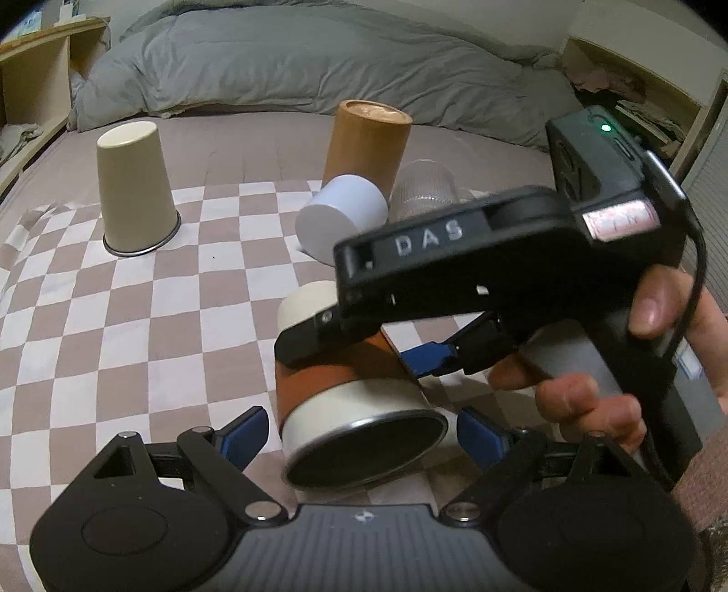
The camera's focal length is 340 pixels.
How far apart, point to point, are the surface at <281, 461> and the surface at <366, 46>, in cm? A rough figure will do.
Estimated: 107 centimeters.
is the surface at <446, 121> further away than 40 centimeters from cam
yes
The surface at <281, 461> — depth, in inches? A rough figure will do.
About 7 inches.
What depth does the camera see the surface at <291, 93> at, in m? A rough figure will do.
Its depth is about 0.71 meters.
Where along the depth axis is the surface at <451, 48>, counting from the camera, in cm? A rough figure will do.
Approximately 86 centimeters.
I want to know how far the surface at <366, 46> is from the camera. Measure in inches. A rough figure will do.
The depth is 29 inches.
